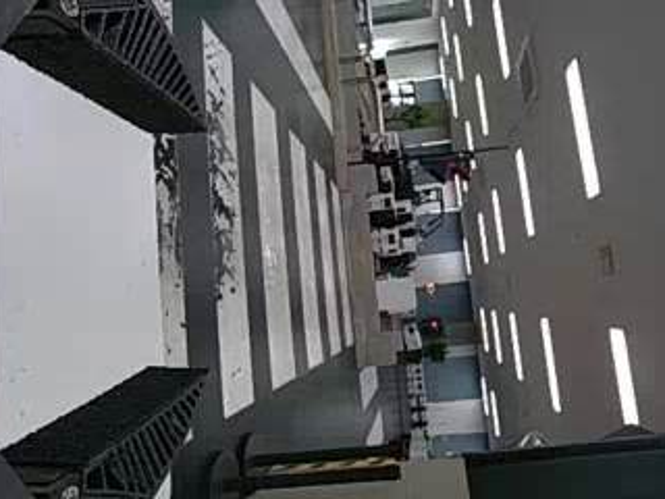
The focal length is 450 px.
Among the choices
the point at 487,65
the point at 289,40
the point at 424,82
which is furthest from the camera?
the point at 424,82

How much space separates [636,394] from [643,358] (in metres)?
0.355

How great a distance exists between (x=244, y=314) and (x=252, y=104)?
1580 millimetres

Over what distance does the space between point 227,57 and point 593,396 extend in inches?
180.33

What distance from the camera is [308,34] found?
5.759m

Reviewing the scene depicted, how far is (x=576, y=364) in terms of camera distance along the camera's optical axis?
4855mm

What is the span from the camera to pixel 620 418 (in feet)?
12.468

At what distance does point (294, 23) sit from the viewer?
4956 millimetres

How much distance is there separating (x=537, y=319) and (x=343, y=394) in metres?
3.136

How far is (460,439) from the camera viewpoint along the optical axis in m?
13.314

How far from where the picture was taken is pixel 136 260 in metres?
0.591

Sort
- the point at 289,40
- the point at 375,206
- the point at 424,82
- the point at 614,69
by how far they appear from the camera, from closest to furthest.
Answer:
1. the point at 614,69
2. the point at 289,40
3. the point at 375,206
4. the point at 424,82

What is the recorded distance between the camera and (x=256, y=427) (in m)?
2.784

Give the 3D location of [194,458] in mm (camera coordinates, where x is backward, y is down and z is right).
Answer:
(-2080, 940, -615)

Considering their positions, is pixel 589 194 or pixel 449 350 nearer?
pixel 589 194

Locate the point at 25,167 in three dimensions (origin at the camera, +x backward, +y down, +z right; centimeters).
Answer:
(-44.9, -7.8, -28.8)

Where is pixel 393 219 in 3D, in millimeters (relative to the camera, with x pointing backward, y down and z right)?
(-9400, -632, 1300)

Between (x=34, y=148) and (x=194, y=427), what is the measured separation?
191.0 centimetres

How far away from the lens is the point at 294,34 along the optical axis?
4.890 meters

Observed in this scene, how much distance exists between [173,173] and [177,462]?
1.279m

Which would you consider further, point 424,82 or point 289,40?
point 424,82

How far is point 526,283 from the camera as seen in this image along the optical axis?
6762 millimetres

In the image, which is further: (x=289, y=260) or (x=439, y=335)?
(x=439, y=335)
